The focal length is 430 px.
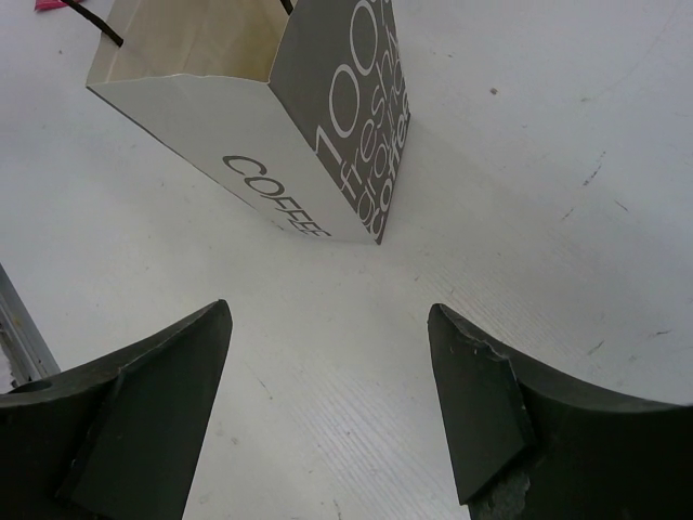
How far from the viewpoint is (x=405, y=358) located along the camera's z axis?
0.340m

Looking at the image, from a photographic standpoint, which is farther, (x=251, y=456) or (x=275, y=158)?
(x=251, y=456)

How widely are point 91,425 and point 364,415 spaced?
0.290 metres

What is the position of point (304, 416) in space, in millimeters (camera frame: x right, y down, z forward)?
(-35, 124, 349)

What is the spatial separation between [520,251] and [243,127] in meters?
0.238

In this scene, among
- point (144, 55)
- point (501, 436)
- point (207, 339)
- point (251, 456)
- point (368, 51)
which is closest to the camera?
point (501, 436)

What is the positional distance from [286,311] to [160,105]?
0.214 metres

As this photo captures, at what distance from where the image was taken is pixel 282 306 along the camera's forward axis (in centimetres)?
37.7

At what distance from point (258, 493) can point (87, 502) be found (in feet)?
1.019

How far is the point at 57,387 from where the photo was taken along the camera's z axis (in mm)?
74

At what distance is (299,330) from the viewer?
0.367 meters

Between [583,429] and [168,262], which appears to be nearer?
[583,429]

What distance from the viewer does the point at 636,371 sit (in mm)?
298

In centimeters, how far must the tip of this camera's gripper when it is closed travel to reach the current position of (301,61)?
11.1

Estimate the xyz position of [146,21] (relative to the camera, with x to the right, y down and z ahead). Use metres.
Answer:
(-0.102, -0.125, 0.213)

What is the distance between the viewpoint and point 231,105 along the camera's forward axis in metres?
0.183

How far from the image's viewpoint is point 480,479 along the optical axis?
0.307 ft

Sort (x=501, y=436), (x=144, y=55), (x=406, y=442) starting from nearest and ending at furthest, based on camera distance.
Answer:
(x=501, y=436)
(x=144, y=55)
(x=406, y=442)

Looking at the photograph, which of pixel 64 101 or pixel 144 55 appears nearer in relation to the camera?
pixel 144 55

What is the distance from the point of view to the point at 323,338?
0.360 meters

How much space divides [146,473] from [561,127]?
1.243 ft

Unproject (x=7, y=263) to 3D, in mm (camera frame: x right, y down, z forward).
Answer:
(-382, -3, 471)

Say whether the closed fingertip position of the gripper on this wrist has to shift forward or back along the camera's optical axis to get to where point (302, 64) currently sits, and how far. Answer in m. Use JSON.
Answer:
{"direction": "forward", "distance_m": 0.034}

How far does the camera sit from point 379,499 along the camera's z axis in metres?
0.320

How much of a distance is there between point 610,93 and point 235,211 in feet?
1.130

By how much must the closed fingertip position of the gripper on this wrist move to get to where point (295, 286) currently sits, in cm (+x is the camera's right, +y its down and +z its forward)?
(-4.0, 0.1, 22.9)

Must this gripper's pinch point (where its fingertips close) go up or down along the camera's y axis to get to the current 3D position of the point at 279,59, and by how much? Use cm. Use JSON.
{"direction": "up", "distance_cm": 9.9}
